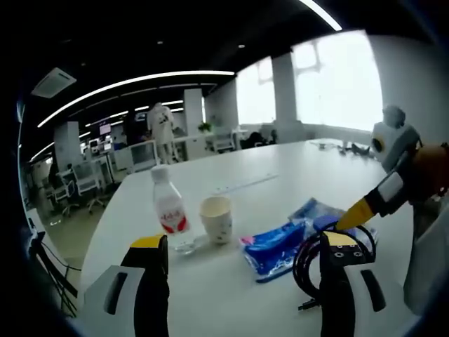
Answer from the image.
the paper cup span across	2 inches
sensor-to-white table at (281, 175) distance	24 inches
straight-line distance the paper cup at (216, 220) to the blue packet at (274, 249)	5 inches
